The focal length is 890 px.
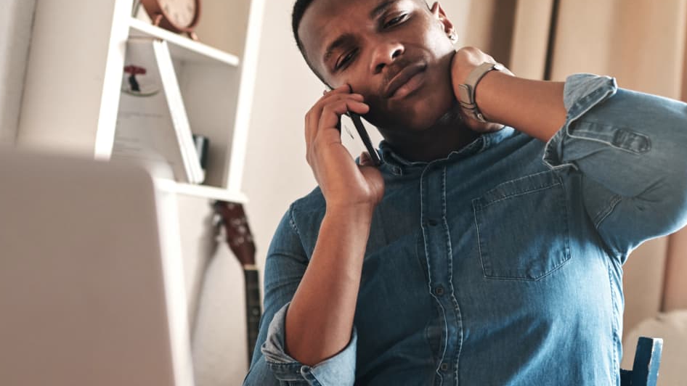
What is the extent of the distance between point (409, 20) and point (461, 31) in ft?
4.55

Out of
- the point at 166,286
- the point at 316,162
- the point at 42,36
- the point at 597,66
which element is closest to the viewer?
the point at 166,286

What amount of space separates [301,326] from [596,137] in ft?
1.35

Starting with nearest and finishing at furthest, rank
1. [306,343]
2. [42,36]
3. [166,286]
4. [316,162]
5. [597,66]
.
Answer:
[166,286] < [306,343] < [316,162] < [42,36] < [597,66]

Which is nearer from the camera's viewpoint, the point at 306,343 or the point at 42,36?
the point at 306,343

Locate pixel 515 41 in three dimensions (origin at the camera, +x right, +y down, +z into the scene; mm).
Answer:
(464, -408, 2420)

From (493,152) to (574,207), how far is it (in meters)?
0.14

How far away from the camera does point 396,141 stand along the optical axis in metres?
1.30

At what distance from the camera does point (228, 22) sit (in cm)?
189

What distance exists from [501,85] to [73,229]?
0.81m

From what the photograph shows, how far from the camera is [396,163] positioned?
1.28m

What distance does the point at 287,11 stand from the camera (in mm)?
2436

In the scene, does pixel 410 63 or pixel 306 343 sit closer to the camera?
pixel 306 343

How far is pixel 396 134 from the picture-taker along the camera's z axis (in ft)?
4.23

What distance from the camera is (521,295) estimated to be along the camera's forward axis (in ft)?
3.65

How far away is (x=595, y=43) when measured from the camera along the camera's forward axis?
2.33 m

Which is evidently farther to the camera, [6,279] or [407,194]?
[407,194]

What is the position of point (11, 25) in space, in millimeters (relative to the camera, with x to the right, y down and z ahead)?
(-593, -300, 1577)

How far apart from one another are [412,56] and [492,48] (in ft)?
4.41

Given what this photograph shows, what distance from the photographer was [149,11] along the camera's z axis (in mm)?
1683

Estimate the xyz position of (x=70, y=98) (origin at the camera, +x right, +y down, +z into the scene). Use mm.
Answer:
(-481, -167, 1557)

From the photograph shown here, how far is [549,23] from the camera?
2.41 m

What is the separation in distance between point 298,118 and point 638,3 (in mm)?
949
